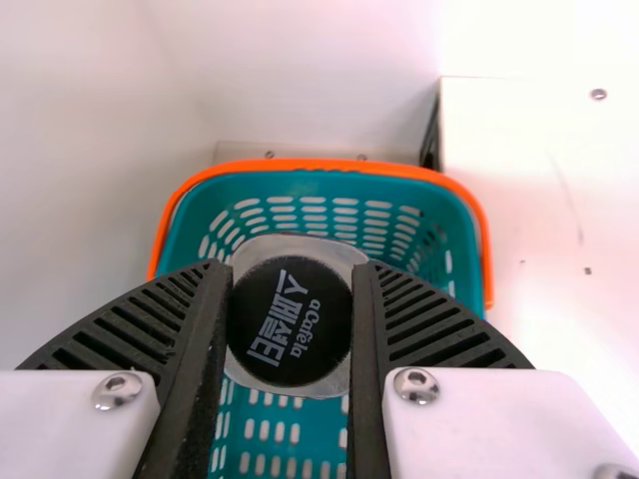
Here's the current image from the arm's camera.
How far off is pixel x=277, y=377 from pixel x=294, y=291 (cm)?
2.5 centimeters

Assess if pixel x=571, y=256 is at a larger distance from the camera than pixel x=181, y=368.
yes

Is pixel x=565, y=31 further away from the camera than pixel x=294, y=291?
yes

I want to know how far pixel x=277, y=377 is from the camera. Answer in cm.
11.0 centimeters

